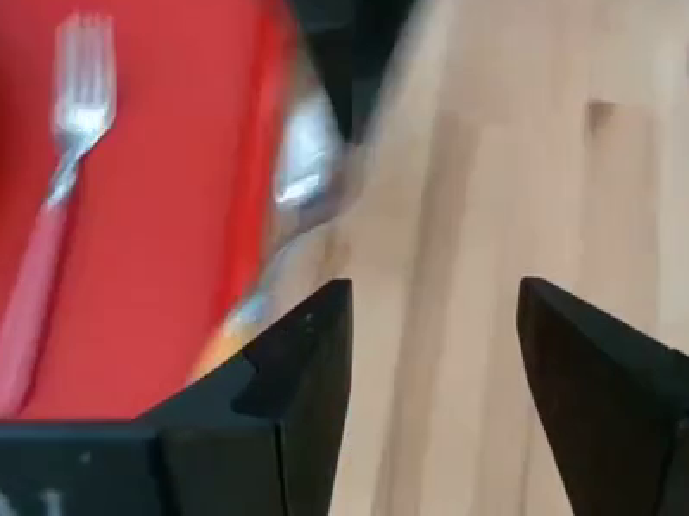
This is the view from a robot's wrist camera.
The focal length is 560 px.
Quick sanity check: is the pink-red handle at <6, 387> closer than 10 centimetres to the end effector tips? Return a boolean.
false
What does the arm have to do, in the gripper's frame, to bring its fingertips to the fork at <87, 49>? Use a full sentence.
The displacement from the fingertips to the fork at <87, 49> in the end-effector frame is 17.5 centimetres left, 3.5 centimetres up and 22.1 centimetres forward.
